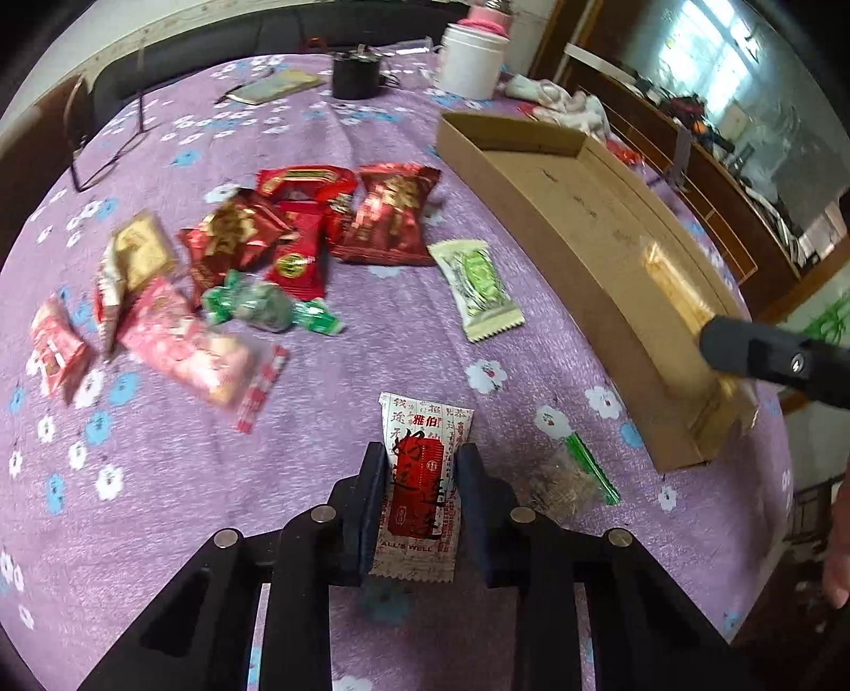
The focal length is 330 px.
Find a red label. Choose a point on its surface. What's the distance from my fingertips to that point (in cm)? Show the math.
Where the fingertips would meet: at (419, 451), depth ≈ 13.1 cm
Red label: at (417, 487), depth ≈ 11.2 cm
Forward = object depth - fingertip depth = 11.2 - 13.1 = -1.9 cm
Right of the fingertips ≈ -0.1 cm
Down from the fingertips ≈ 0.9 cm
Straight-line distance = √(forward² + right² + down²) = √((-1.9)² + (-0.1)² + 0.9²) = 2.1 cm
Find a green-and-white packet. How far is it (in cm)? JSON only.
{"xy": [476, 287], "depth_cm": 15.8}
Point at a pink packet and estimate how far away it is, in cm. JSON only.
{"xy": [186, 346], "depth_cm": 11.5}
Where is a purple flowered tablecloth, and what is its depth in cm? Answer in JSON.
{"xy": [160, 505], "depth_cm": 10.0}
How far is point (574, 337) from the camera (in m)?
0.174
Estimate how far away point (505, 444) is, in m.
0.144
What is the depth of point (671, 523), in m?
0.138
